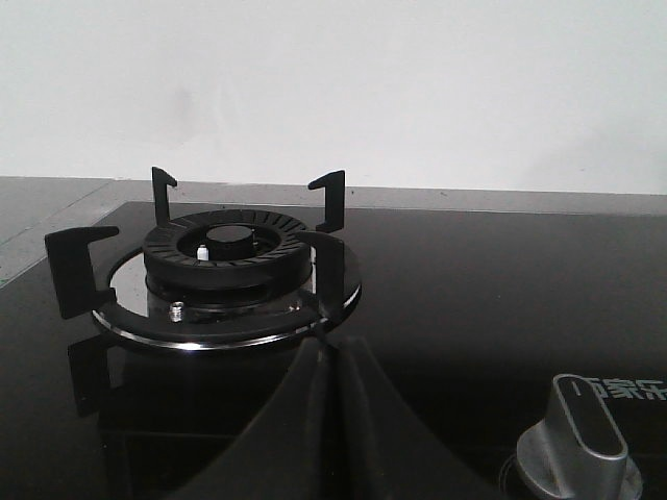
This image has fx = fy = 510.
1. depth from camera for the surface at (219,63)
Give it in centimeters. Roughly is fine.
56 centimeters.
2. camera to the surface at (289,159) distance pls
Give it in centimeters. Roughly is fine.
60 centimeters.
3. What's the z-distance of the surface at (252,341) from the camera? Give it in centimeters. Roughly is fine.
28 centimeters.
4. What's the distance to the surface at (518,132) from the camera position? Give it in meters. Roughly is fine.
0.57 meters.
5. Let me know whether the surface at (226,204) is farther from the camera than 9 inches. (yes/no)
Yes.
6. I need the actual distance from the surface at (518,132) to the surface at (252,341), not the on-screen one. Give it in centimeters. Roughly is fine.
42 centimeters.
